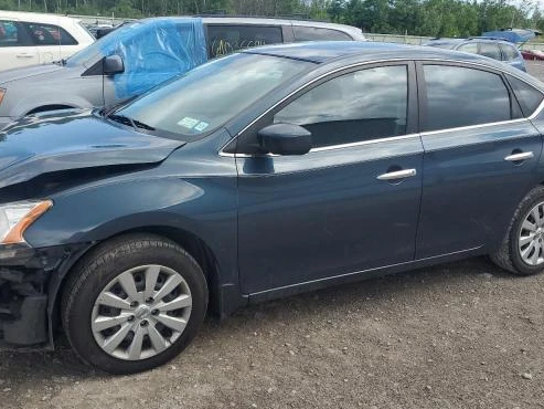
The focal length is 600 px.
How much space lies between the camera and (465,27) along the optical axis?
5929 cm

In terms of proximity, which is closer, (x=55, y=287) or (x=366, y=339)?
(x=55, y=287)

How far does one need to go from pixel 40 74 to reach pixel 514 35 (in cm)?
3443

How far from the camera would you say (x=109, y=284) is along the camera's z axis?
292 centimetres

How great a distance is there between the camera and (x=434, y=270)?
15.3 feet

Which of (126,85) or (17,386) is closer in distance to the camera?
(17,386)

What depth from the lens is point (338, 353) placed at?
3.41 meters

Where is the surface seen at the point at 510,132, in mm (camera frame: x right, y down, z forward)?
(1643, -498, 4148)

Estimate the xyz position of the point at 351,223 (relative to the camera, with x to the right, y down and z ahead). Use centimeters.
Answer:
(47, 11, 354)

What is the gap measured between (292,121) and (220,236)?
781 millimetres

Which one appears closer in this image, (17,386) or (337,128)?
(17,386)

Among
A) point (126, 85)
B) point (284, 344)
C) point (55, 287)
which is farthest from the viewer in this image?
point (126, 85)

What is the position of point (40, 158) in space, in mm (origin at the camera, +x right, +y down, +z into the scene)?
(-1147, -227, 2986)

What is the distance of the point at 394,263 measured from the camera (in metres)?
3.83

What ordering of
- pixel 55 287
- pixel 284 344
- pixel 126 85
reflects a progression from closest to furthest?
pixel 55 287
pixel 284 344
pixel 126 85

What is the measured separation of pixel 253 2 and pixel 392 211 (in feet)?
62.2

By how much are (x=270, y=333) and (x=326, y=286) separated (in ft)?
1.41

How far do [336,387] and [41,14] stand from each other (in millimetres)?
8851

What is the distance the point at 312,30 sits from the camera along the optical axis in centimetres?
759

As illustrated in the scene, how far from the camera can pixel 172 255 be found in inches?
120

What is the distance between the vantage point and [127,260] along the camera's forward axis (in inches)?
115

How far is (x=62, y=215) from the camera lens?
111 inches

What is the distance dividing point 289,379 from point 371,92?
177cm
